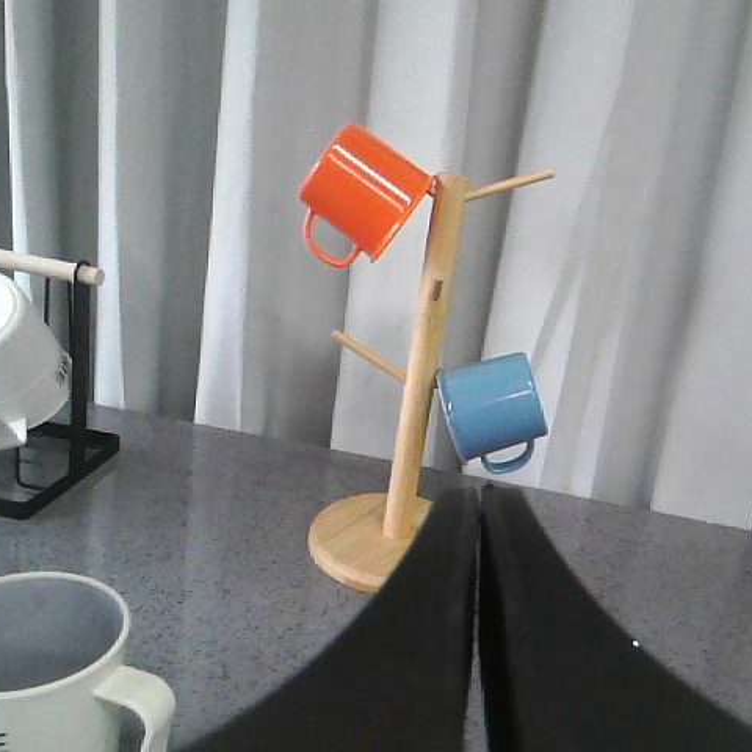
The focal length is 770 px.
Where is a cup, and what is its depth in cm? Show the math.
Location: (489, 398)
Edges: (449, 427), (539, 403)
Size in pixels = sqrt((539 - 449)^2 + (427 - 403)^2) = 93 px
Actual size ≈ 6.7 cm
Depth = focal length * actual size / size in pixels = 770 * 6.7 / 93 = 55.5 cm
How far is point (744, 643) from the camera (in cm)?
56.2
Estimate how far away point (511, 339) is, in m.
0.707
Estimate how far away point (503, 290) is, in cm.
70.1
